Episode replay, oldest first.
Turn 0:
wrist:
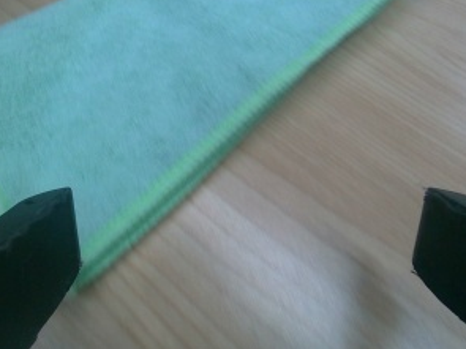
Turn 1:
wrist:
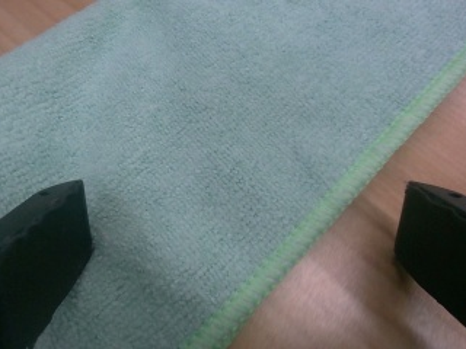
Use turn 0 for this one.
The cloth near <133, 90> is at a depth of 15.0 cm.
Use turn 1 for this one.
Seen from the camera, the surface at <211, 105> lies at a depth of 10.2 cm.
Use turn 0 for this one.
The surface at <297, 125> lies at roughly 14.5 cm from the camera.
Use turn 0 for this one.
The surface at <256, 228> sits 12.3 cm from the camera.
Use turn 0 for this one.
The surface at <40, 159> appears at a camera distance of 13.3 cm.
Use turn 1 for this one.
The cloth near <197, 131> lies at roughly 9.8 cm from the camera.
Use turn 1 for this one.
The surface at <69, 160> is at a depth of 9.2 cm.
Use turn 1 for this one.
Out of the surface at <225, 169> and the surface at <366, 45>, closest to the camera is the surface at <225, 169>.
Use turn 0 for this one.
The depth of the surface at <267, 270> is 11.5 cm.
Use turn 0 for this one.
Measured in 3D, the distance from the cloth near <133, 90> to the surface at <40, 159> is 4.8 cm.
